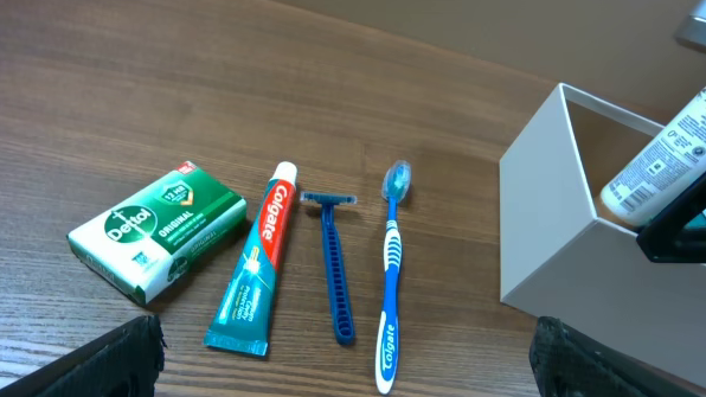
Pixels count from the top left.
Which lies at a shorter distance from the camera: point (496, 39) or point (470, 189)?
A: point (496, 39) B: point (470, 189)
B
For this image, determine the depth of point (533, 322).
A: 292 mm B: 549 mm
A
What's the range from the camera to point (662, 46)?
A: 421 mm B: 612 mm C: 889 mm D: 290 mm
B
